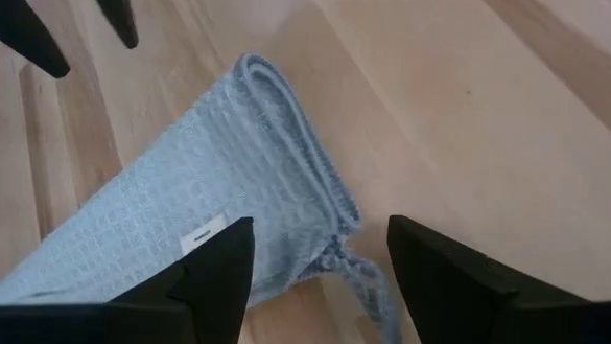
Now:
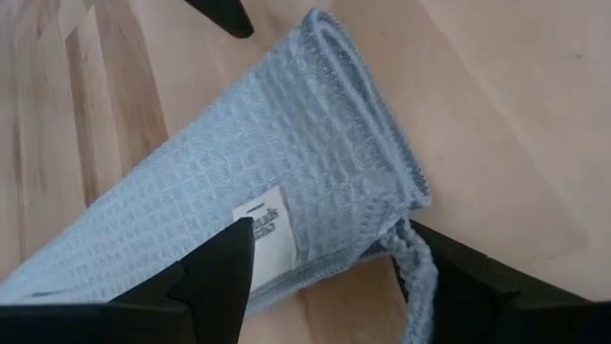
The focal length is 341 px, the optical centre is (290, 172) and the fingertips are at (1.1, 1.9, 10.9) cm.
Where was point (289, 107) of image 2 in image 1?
[228, 142]
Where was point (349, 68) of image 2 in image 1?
[282, 105]
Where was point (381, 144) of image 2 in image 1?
[309, 178]
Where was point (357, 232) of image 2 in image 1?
[293, 257]
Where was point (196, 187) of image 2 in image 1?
[147, 217]
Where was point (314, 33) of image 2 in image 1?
[244, 79]
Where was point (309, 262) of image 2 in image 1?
[253, 285]
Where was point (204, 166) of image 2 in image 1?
[152, 197]
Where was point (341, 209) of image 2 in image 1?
[279, 236]
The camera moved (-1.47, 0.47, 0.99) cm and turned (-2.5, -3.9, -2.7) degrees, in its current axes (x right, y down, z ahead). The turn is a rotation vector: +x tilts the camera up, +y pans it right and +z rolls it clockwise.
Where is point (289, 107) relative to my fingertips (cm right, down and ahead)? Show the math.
Same point in image 1: (228, 142)
Lens distortion: small
Corrected for the turn = (228, 142) rotated by (2.5, 3.9, 2.7) degrees = (253, 125)
Disparity in x = 253 - 289 = -36 px
Pixels from centre = 253 - 290 = -37 px
Depth = (focal length * move right - pixels from centre * move ahead) / disparity = (341 * (-1.47) - (-37) * 0.99) / (-36) = (-501.27 - (-36.63)) / (-36) = -464.64 / (-36) = 12.9 cm
Right of the camera = (x - centre x) * depth / focal length = (289 - 290) * 12.9 / 341 = 0.0 cm
Down from the camera = (y - centre y) * depth / focal length = (107 - 172) * 12.9 / 341 = -2.5 cm
Offset = (right, down, depth) - fingertips = (0.0, -2.5, 12.9) - (1.1, 1.9, 10.9) = (-1.1, -4.4, 2.0) cm
Between the fingers? no
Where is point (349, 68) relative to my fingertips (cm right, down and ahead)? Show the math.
Same point in image 1: (282, 105)
Lens distortion: small
Corrected for the turn = (282, 105) rotated by (2.5, 3.9, 2.7) degrees = (309, 90)
Disparity in x = 309 - 349 = -40 px
Pixels from centre = 309 - 290 = 19 px
Depth = (focal length * move right - pixels from centre * move ahead) / disparity = (341 * (-1.47) - 19 * 0.99) / (-40) = (-501.27 - 18.81) / (-40) = -520.08 / (-40) = 13.0 cm
Right of the camera = (x - centre x) * depth / focal length = (349 - 290) * 13.0 / 341 = 2.2 cm
Down from the camera = (y - centre y) * depth / focal length = (68 - 172) * 13.0 / 341 = -4.0 cm
Offset = (right, down, depth) - fingertips = (2.2, -4.0, 13.0) - (1.1, 1.9, 10.9) = (1.1, -5.9, 2.1) cm
Between the fingers? no
